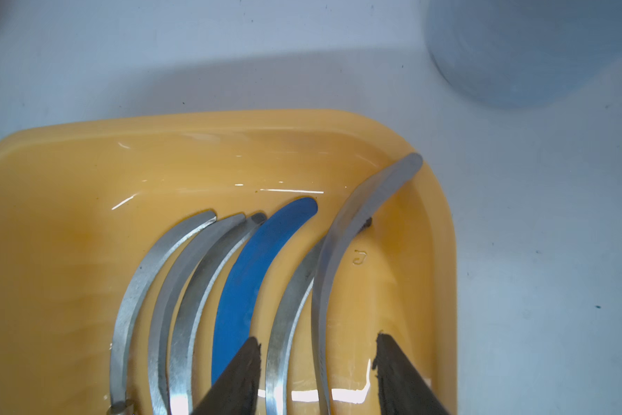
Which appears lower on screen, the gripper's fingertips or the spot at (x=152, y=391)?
The spot at (x=152, y=391) is lower in the frame.
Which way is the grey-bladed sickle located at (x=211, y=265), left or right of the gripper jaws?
Left, as far as I can tell.
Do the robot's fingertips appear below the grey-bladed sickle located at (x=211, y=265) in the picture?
Yes.
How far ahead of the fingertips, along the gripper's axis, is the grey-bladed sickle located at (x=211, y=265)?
Close to 7 centimeters.
